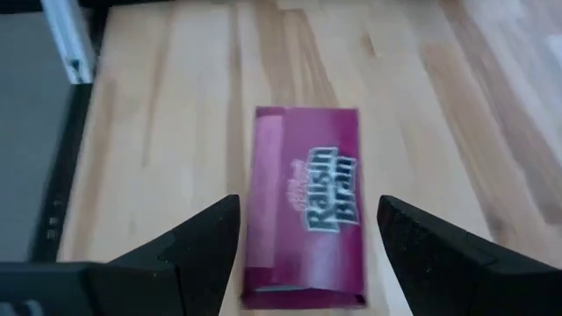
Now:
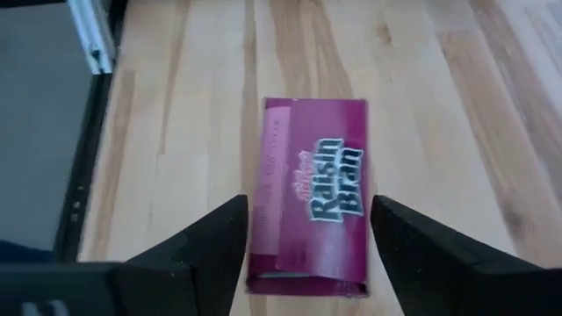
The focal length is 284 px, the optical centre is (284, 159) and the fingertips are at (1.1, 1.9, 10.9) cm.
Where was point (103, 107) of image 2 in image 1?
[82, 118]
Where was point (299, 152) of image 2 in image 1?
[292, 161]
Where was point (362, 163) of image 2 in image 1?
[356, 172]
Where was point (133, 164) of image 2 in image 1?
[114, 175]
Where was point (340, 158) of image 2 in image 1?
[334, 167]
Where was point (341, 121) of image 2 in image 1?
[333, 130]
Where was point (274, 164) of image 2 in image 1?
[267, 174]
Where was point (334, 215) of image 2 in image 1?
[330, 225]
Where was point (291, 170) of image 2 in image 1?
[284, 180]
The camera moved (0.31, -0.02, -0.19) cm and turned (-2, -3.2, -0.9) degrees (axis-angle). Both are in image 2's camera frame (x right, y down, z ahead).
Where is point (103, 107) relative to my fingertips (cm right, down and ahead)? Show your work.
Match in image 1: (82, 118)
Lens distortion: small
Corrected for the turn = (82, 118) rotated by (2, 3.2, 0.9) degrees = (105, 107)
Parallax in x = 105 - 103 = 2 px, too small to triangulate
Depth: about 26.9 cm
Right of the camera: about -17.3 cm
Down from the camera: about -4.9 cm
From the fingertips = (right, down, depth) - fingertips = (-17.3, -4.9, 26.9) - (1.1, 1.9, 10.9) = (-18.4, -6.8, 16.0) cm
Between the fingers? no
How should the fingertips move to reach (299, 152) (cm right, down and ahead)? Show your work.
Match in image 1: (292, 161)
Lens distortion: small
Corrected for the turn = (292, 161) rotated by (2, 3.2, 0.9) degrees = (308, 151)
Parallax in x = 308 - 299 = 9 px, too small to triangulate
Depth: about 9.8 cm
Right of the camera = (x - centre x) * depth / focal length = (299 - 284) * 9.8 / 284 = 0.5 cm
Down from the camera = (y - centre y) * depth / focal length = (152 - 159) * 9.8 / 284 = -0.2 cm
From the fingertips = (right, down, depth) - fingertips = (0.5, -0.2, 9.8) - (1.1, 1.9, 10.9) = (-0.6, -2.1, -1.1) cm
Between the fingers? no
